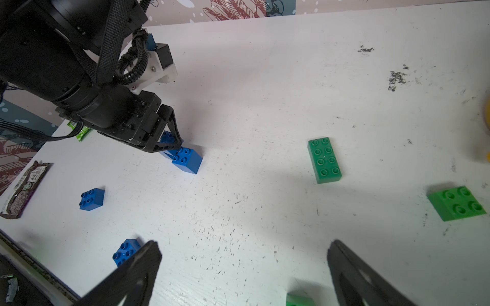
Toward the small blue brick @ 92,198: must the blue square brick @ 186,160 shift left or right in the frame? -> left
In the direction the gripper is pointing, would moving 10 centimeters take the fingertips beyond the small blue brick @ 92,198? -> no
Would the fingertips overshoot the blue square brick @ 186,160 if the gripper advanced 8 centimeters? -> no
